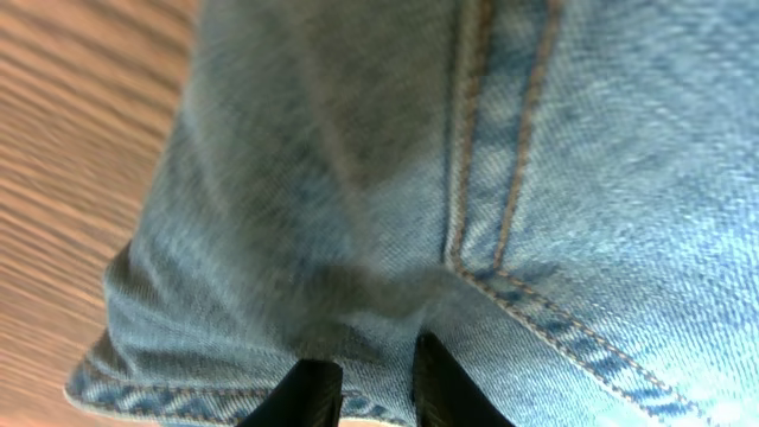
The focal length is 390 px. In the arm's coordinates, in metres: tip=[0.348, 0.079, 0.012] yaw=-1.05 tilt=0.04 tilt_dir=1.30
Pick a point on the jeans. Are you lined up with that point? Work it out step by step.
Jeans: at (459, 170)
Going straight down, the gripper lands at: (377, 347)
Gap right in the image ≈ 0.017 m
Gap up in the image ≈ 0.047 m
Image right, in the arm's axes = (cos(yaw), sin(yaw)) = (cos(-1.05), sin(-1.05)) = (0.498, -0.867)
Image up, in the arm's axes = (-sin(yaw), cos(yaw)) = (0.867, 0.498)
Move = gap right × image right + gap up × image up = 0.017 × (0.498, -0.867) + 0.047 × (0.867, 0.498) = (0.049, 0.009) m
New position = tip + move = (0.348, 0.079) + (0.049, 0.009) = (0.397, 0.088) m
Distance to move = √(0.049² + 0.009²) = 0.050 m
Lined up (within 0.02 m)? 0.050 ≥ 0.02, so no
